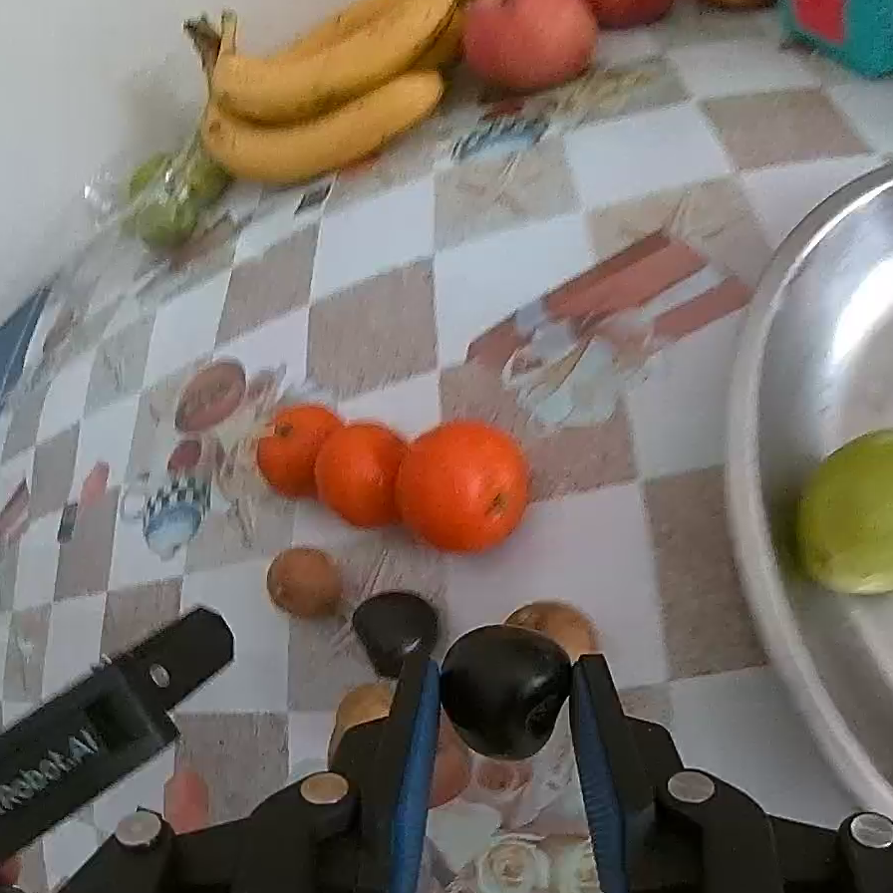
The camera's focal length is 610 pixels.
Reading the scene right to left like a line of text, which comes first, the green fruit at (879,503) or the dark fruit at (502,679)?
the green fruit
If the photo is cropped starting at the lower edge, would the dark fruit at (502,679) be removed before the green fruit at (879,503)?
yes
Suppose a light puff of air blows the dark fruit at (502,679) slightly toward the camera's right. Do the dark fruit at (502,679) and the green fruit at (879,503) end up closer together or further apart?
closer together
